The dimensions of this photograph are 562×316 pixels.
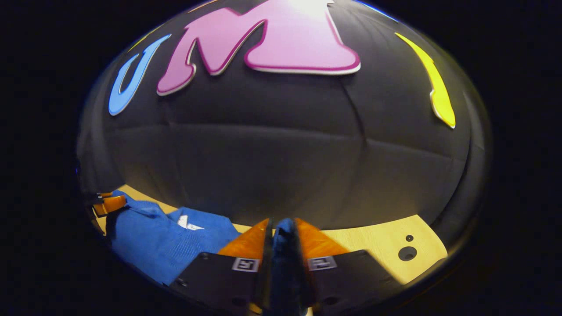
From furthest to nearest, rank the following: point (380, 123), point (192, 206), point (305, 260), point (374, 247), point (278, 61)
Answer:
1. point (192, 206)
2. point (374, 247)
3. point (380, 123)
4. point (278, 61)
5. point (305, 260)

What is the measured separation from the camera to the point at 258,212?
25.2 cm

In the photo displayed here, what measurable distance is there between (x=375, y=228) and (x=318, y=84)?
0.348 m

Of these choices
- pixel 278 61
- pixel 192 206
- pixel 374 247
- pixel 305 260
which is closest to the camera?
pixel 305 260

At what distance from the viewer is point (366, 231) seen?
237 millimetres

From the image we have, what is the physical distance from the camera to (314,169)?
20.2 centimetres

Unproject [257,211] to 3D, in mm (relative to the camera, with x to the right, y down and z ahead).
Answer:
(-48, 109, 251)

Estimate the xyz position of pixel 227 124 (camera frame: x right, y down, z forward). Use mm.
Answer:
(-79, -60, 185)

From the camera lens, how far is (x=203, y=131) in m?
0.192

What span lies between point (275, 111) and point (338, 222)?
0.262m

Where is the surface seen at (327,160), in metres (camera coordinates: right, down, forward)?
(0.065, -0.002, 0.194)

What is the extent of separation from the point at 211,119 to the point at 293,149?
132mm

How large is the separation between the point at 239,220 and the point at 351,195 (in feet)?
0.770

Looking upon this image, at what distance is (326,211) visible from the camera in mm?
237

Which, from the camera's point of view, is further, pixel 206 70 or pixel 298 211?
pixel 298 211

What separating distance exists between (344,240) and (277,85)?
12.89 inches

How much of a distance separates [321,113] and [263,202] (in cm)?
19.0

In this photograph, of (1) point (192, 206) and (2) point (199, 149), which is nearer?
(2) point (199, 149)

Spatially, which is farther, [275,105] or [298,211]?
[298,211]

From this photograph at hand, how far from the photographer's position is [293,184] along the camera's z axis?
8.52 inches

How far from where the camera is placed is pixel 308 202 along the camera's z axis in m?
0.229

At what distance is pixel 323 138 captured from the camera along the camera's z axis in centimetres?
18.1

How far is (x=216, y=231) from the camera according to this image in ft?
0.760
